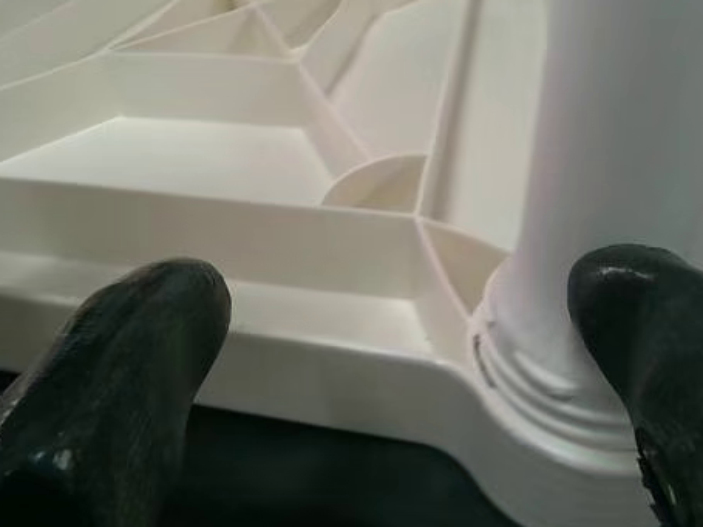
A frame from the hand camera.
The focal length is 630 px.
Input: What distance is pixel [484, 430] from the camera at?
Output: The distance between the lens and pixel [484, 430] is 118 mm.
Input: Please tell me the depth of the socket seen at [569, 507] as seen from the camera.
Output: Seen from the camera, the socket seen at [569, 507] lies at a depth of 111 mm.
Input: Distance from camera: which is greater, pixel [354, 404] or pixel [679, 212]?
Output: Between pixel [354, 404] and pixel [679, 212], the more distant from the lens is pixel [354, 404].
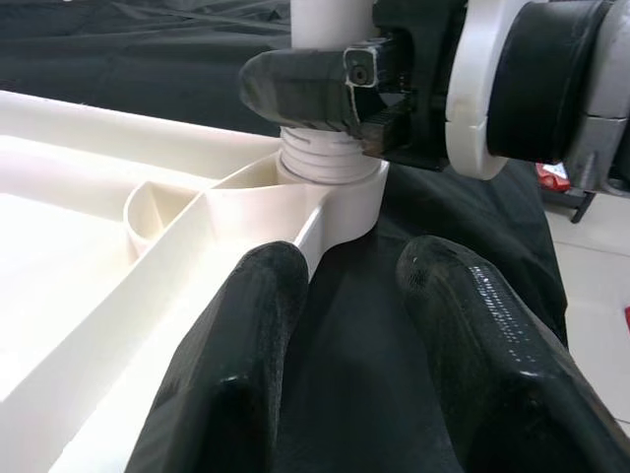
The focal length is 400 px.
Input: What distance is the corner socket seen at [340, 196] from the camera at?
Output: The distance between the lens and the corner socket seen at [340, 196] is 176 mm.
Input: Please tell me the depth of pixel [500, 307] as seen from the camera.
Output: Seen from the camera, pixel [500, 307] lies at a depth of 65 mm.
Input: Distance from camera: which is greater, pixel [65, 105] or pixel [208, 80]?
Output: Between pixel [65, 105] and pixel [208, 80], the more distant from the lens is pixel [208, 80].
